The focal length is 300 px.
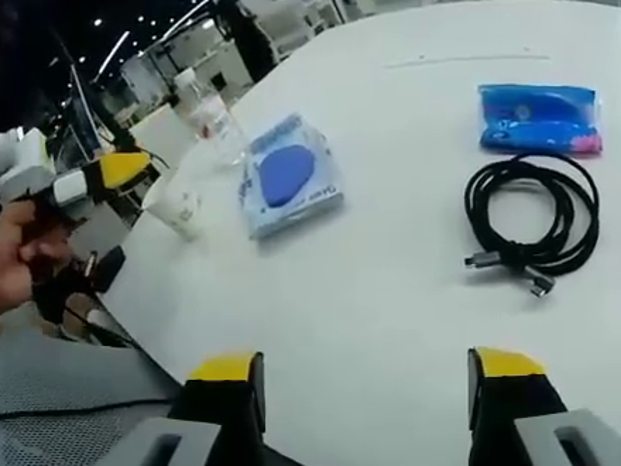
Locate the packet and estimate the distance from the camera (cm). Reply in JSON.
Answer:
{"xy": [541, 120], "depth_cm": 21.2}

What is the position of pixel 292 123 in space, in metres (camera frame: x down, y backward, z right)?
(-0.158, -0.414, -0.029)

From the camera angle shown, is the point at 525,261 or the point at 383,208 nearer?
the point at 525,261

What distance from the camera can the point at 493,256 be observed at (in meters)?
0.165

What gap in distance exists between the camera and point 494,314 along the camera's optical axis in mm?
158

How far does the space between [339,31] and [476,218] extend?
0.975 meters

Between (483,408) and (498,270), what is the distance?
141mm

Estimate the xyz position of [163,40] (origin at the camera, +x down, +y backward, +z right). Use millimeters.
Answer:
(-3735, -4527, -3161)

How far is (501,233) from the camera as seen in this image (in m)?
0.188

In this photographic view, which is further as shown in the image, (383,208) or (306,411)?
(383,208)

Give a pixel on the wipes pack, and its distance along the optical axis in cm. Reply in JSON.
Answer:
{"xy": [287, 174], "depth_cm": 35.6}

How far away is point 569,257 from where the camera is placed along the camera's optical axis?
146 millimetres

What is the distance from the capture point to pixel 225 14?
2.672m

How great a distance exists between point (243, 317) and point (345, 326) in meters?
0.101

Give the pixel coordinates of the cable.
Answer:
[531, 215]

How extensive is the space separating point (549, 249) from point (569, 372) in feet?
0.277

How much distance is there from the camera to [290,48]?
2663mm

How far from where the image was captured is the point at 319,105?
0.478 metres

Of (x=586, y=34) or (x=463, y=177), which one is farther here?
(x=586, y=34)

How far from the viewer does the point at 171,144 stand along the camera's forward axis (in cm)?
185.6
